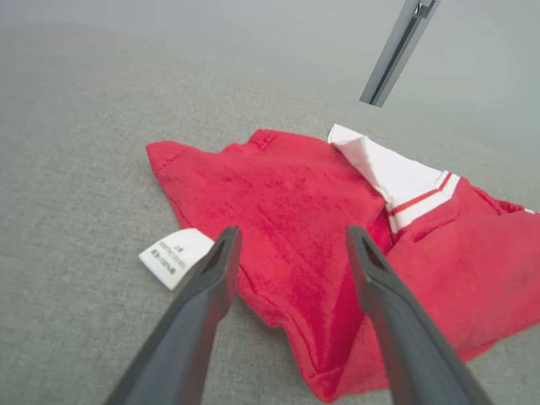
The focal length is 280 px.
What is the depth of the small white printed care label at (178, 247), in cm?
13.1
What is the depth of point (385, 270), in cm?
8.4
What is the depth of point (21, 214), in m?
0.135
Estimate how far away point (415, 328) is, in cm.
6.5
